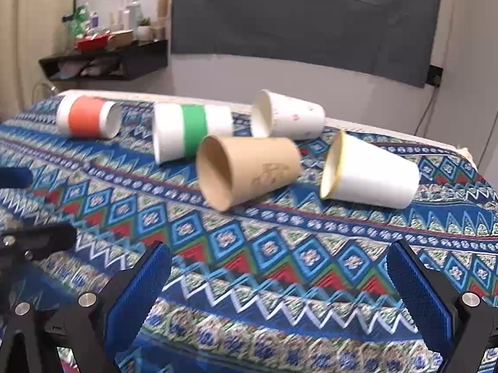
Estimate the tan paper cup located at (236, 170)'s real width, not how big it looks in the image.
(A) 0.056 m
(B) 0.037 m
A
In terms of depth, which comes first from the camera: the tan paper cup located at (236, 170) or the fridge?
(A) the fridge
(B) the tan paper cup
B
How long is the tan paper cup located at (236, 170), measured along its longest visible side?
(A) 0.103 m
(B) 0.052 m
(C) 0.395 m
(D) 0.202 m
A
